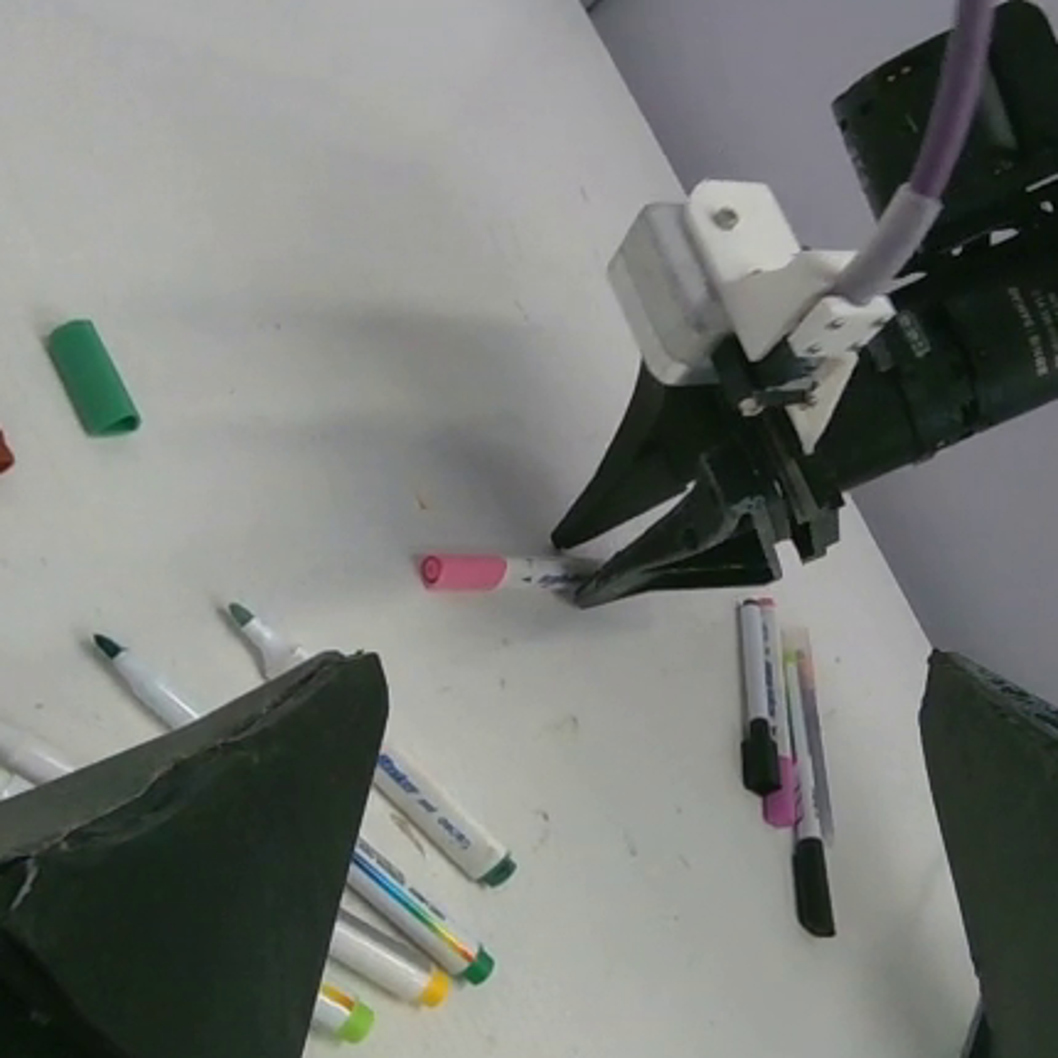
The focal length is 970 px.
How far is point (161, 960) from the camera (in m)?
0.09
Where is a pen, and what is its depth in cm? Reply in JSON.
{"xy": [143, 682], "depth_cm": 22.9}
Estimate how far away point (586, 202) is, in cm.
56.8
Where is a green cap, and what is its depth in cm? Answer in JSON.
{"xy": [84, 365], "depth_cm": 25.2}
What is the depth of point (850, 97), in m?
0.30
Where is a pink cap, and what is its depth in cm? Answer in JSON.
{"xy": [444, 572], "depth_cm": 33.0}
